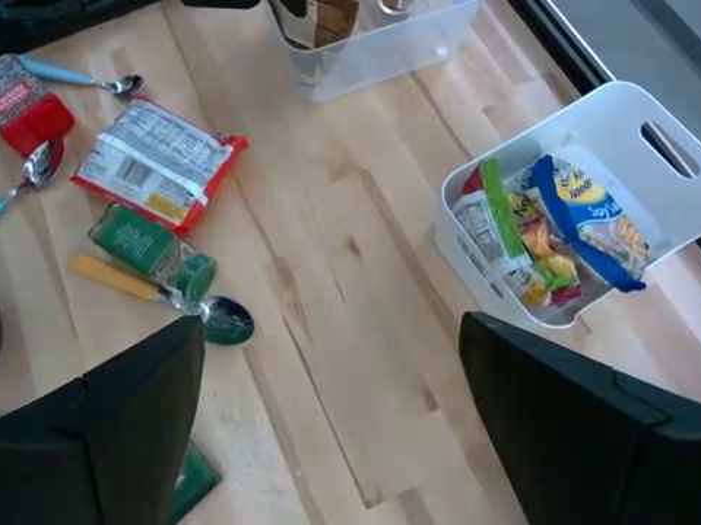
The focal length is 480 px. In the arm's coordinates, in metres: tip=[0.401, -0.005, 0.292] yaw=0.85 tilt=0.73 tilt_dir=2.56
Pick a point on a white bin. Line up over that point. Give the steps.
White bin: pixel (396, 44)
Going straight down, the gripper lands at: (354, 409)
Error right in the image: about 0.051 m
Error up in the image: about 0.319 m
Image right, in the arm's axes = (cos(yaw), sin(yaw)) = (cos(0.85), sin(0.85)) = (0.660, 0.751)
Image up, in the arm's axes = (-sin(yaw), cos(yaw)) = (-0.751, 0.660)
Move = error right * image right + error up * image up = 0.051 * (0.660, 0.751) + 0.319 * (-0.751, 0.660) = (-0.206, 0.249) m
New position = tip + move = (0.401, -0.005) + (-0.206, 0.249) = (0.195, 0.244) m
Length of the move = sqrt((-0.206)^2 + 0.249^2) = 0.323 m
Already lined up (within 0.02 m)? 0.323 >= 0.02, so no
